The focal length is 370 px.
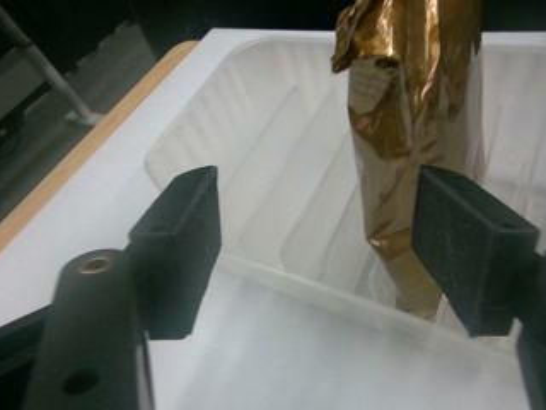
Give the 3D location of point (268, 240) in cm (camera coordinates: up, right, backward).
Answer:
(-2.6, -0.3, -27.3)

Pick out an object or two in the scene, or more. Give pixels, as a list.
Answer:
- gold bag [408,120]

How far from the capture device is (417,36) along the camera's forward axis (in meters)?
0.112

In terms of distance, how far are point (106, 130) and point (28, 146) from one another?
68.27 inches

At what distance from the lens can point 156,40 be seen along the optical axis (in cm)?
145.6

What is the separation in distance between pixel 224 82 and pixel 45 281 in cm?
22.1

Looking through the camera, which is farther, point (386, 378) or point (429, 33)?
point (386, 378)

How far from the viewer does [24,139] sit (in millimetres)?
1909

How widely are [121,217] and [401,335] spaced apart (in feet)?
0.826

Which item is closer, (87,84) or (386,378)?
(386,378)

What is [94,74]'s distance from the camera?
206.8 cm

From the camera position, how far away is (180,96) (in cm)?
43.3

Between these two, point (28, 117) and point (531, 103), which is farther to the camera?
point (28, 117)

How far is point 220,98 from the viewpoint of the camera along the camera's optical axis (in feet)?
0.824

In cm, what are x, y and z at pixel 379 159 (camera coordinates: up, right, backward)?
(1.6, 3.9, -13.2)

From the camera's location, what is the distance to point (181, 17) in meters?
1.386

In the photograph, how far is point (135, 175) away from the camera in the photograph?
1.202 feet

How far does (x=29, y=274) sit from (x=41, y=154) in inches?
67.90
